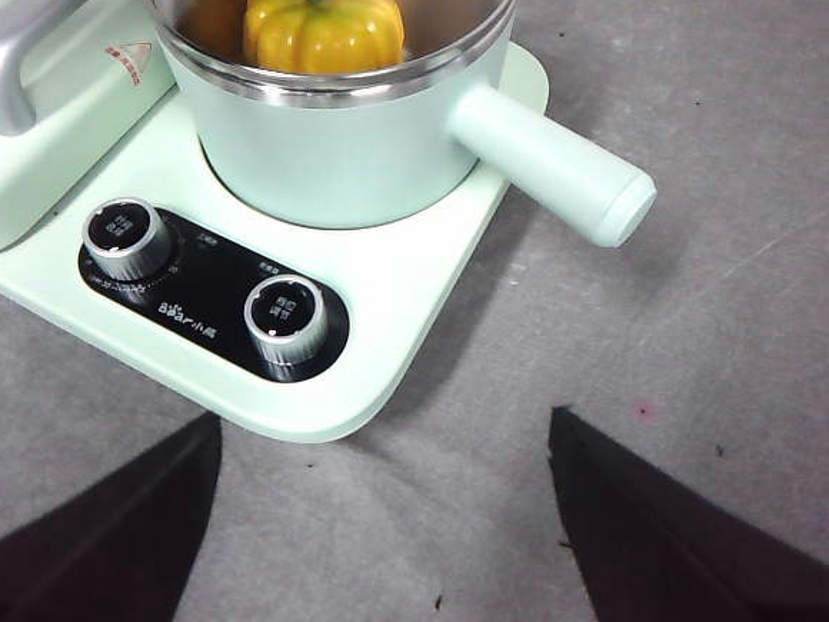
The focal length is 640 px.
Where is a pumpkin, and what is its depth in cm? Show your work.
Location: (322, 10)
Edge pixels: (245, 15), (400, 15)
Apparent span = 400 - 245 = 155 px
Actual span: about 7.6 cm
Depth = focal length * actual span / apparent span = 640 * 7.6 / 155 = 31.4 cm
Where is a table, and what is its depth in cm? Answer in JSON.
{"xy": [715, 366], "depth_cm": 32.7}
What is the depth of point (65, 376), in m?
0.331
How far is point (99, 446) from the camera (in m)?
0.312
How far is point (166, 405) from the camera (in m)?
0.322
